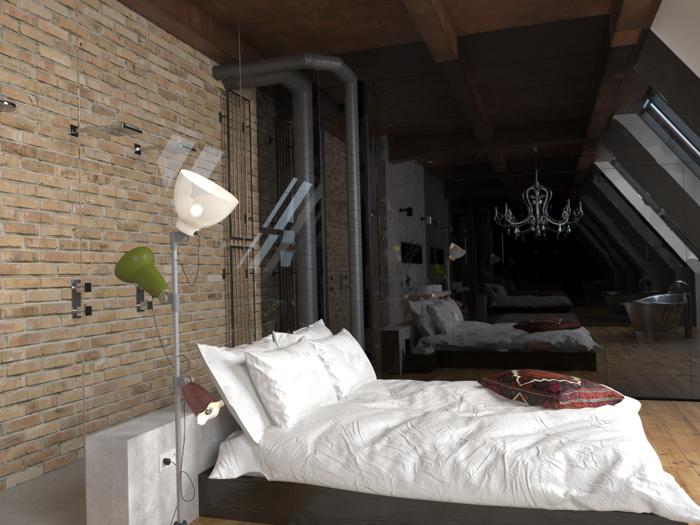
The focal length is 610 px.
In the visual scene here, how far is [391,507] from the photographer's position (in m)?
2.60

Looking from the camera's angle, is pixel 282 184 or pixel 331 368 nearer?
pixel 331 368

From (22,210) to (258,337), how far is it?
1.60 metres

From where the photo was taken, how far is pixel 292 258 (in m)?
4.55

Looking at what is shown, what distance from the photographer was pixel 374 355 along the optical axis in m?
5.96

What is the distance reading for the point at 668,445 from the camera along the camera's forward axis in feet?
12.6

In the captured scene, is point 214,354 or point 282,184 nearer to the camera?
point 214,354

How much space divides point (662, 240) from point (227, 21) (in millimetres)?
3933

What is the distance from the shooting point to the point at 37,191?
362 centimetres

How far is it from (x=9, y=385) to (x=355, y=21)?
3.95 m

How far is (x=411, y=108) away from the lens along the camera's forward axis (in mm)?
5870

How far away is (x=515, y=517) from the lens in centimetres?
244

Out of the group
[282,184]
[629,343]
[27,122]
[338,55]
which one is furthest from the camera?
[338,55]

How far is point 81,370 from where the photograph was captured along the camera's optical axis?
12.8 feet

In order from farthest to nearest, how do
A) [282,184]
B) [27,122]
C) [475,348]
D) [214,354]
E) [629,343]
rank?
[475,348] > [629,343] > [282,184] > [27,122] > [214,354]

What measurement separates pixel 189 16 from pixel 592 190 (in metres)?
3.71

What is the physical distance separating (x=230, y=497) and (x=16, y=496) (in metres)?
1.29

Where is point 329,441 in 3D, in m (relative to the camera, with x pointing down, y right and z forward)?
(0.82, -0.10, 2.77)

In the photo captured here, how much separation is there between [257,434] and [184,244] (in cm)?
107

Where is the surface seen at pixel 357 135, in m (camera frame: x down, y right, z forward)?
(-1.22, 0.08, 5.83)

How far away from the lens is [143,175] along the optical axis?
9.52 feet

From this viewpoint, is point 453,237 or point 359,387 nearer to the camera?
point 359,387

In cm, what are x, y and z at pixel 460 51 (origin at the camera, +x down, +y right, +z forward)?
(-199, 104, 573)
